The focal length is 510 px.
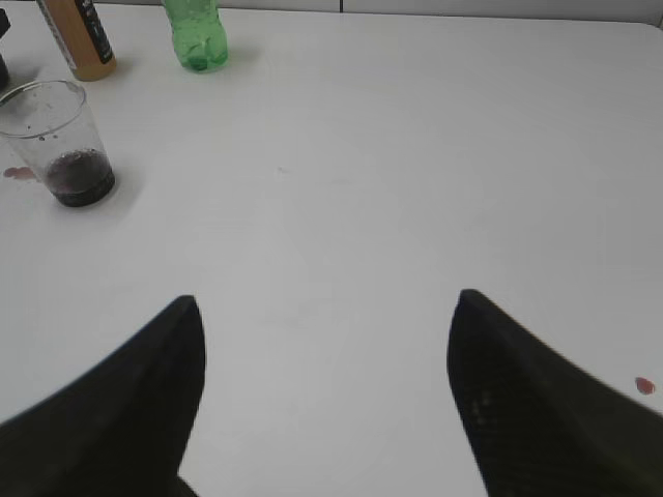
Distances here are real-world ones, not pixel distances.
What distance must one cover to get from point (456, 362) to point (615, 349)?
0.30m

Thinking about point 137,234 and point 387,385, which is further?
point 137,234

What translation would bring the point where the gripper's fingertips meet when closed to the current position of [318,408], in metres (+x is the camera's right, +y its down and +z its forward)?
(-0.009, 0.093, 0.216)

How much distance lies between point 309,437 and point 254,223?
0.19 meters

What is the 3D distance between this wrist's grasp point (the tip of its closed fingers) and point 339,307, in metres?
0.27

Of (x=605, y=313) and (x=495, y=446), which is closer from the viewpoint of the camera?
(x=495, y=446)

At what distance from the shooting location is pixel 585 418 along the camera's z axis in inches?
2.82

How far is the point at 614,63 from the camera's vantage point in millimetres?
563

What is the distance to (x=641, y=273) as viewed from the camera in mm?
394

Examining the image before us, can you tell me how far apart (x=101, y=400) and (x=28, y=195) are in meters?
0.47

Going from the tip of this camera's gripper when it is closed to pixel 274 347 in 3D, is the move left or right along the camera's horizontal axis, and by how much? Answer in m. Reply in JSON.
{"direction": "left", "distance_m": 0.042}

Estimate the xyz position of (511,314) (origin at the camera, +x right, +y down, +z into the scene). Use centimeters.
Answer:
(13.1, 6.2, 37.6)

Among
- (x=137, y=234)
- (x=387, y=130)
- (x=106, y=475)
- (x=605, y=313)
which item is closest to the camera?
(x=106, y=475)

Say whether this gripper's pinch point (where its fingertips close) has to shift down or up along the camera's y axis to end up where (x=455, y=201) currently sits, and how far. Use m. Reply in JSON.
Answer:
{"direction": "up", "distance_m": 0.051}

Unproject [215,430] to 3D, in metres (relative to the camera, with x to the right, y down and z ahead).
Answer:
(-0.076, 0.130, 0.331)

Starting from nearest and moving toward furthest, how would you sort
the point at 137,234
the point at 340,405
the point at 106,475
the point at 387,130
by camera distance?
the point at 106,475, the point at 340,405, the point at 137,234, the point at 387,130

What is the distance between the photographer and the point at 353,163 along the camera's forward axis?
0.48 m

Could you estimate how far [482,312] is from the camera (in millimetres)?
107

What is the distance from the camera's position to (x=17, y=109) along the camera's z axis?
416 mm

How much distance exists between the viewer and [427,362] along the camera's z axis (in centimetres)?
35.4

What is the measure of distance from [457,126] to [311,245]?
0.20m

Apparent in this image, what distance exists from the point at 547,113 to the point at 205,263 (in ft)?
1.20

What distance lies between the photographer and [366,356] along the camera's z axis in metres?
0.36

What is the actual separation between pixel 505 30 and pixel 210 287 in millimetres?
465

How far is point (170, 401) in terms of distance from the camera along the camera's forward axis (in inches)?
3.78

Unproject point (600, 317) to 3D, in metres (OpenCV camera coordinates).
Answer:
(0.193, 0.064, 0.372)

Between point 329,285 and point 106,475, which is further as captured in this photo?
point 329,285
